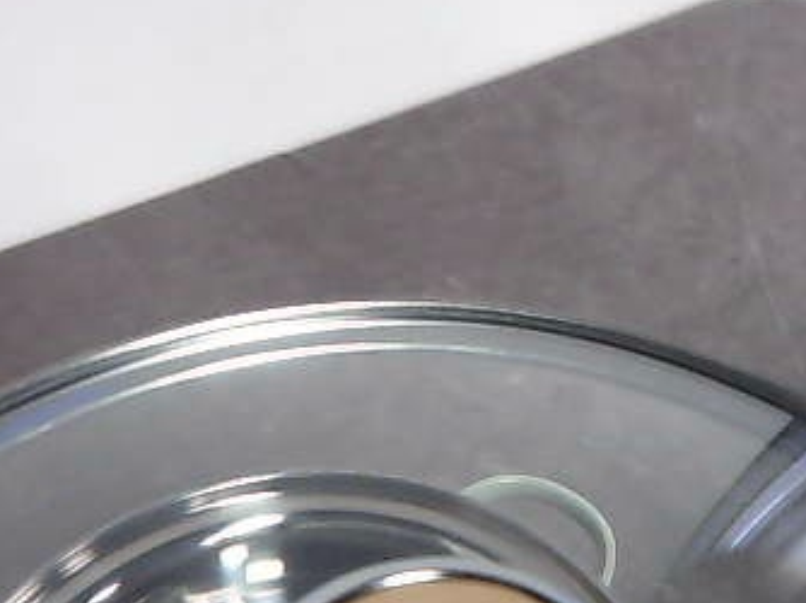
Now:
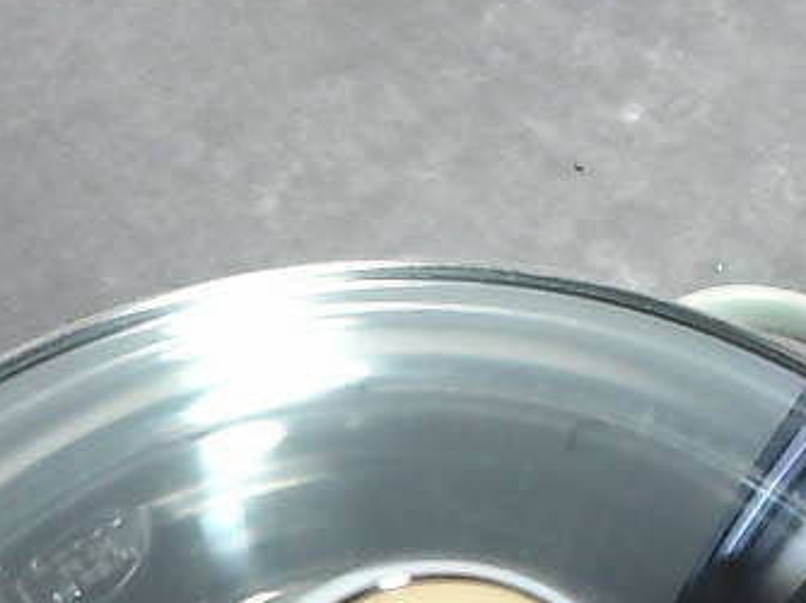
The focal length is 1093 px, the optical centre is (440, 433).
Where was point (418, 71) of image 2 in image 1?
hidden
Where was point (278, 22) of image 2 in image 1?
[282, 297]
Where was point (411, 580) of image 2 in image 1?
moved
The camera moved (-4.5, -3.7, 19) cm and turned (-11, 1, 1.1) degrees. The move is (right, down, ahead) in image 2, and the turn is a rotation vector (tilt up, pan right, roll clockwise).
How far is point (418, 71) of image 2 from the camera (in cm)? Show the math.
Same point in image 1: hidden, so can't triangulate
Depth by eye ≈ 46.0 cm
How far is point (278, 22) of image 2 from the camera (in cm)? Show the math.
Same point in image 1: (282, 297)
Lens distortion: small
Without the rotation = (282, 297) rotated by (11, -1, -1.1) degrees = (250, 79)
Disparity in y = 79 − 22 = 57 px
Pixels from centre = 79 − 433 = -354 px
Depth = (focal length × move down − pixels from centre × move ahead) / disparity = (1093 × (-3.7) − (-354) × 19) / 57 = (-4044.1 − (-6726)) / 57 = 2681.9 / 57 = 47.1 cm
